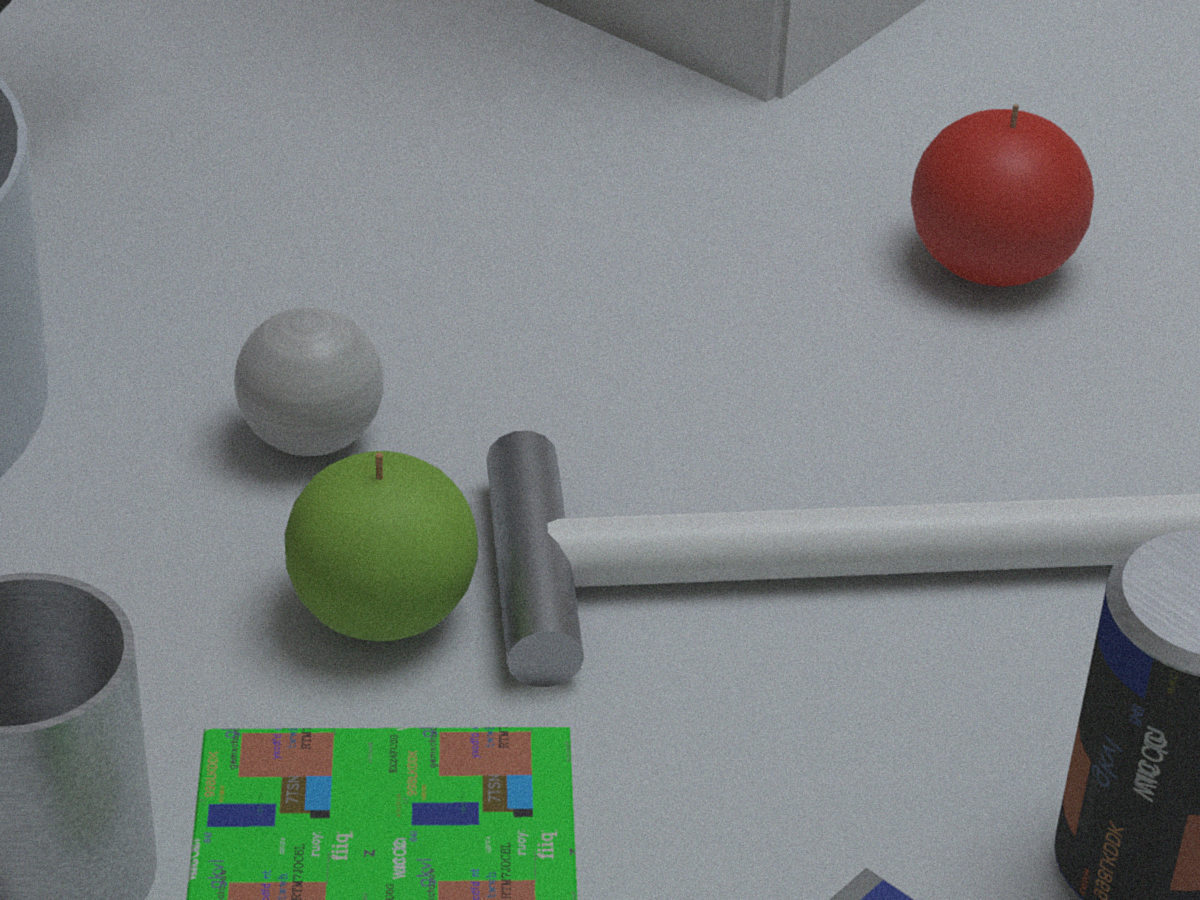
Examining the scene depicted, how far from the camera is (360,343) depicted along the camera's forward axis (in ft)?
3.32

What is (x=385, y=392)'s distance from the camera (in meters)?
1.07

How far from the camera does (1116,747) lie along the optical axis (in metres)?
0.82

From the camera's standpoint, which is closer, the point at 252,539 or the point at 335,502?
the point at 335,502

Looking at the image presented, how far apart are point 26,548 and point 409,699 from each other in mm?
162

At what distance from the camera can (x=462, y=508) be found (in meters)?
0.94

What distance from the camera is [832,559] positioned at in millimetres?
976

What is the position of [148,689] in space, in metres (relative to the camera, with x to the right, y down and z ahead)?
(-0.157, 0.083, 0.936)

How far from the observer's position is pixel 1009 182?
1.09 meters

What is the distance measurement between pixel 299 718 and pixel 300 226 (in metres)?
0.30

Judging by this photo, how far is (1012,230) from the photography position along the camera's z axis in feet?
3.59

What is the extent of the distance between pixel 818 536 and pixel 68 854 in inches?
11.82

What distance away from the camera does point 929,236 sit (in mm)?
1117

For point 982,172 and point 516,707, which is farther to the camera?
point 982,172

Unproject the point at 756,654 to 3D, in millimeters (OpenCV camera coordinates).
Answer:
(56, 73, 959)

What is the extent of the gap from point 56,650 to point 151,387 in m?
0.23

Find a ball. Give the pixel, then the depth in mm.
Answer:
(309, 381), 998 mm

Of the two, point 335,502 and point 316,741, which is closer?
point 316,741
